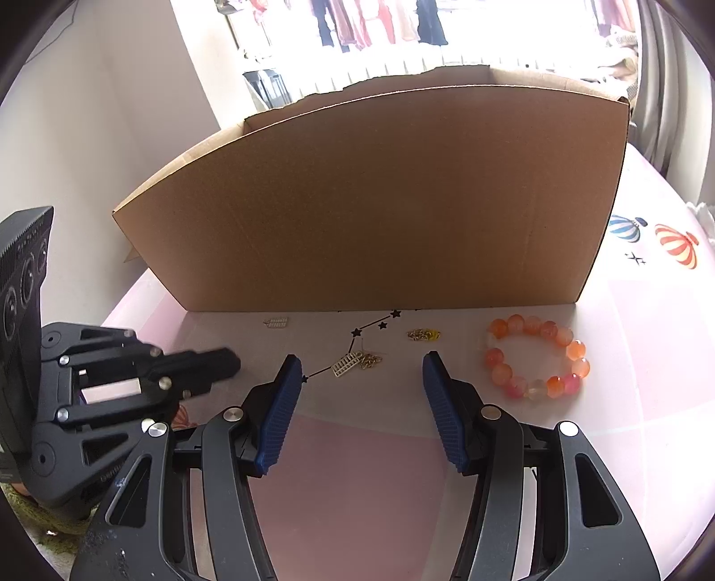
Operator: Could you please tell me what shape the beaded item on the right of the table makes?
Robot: It forms a rounded, closed loop.
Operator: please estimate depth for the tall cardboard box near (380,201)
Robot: 0.113 m
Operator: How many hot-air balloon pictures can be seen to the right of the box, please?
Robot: Two balloons
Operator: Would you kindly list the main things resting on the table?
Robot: Cardboard box, beaded bracelet, small metallic trinkets
